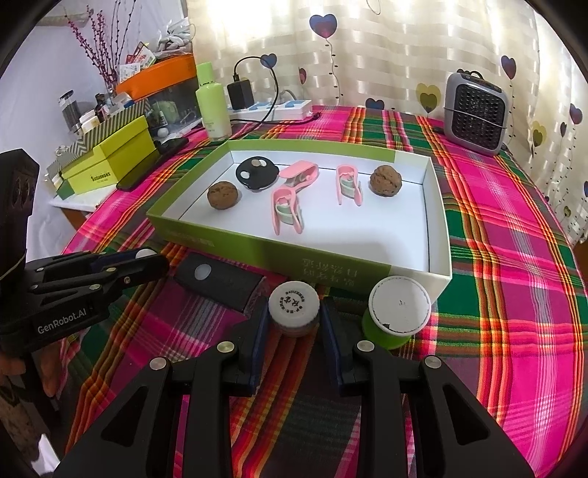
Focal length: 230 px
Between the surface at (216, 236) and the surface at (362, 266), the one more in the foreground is the surface at (362, 266).
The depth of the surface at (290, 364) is 0.12 metres.
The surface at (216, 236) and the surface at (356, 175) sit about 0.14 metres from each other.
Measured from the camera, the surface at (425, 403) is 0.05 metres away.
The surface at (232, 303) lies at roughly 0.13 metres from the camera.
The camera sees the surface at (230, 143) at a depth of 0.26 metres.
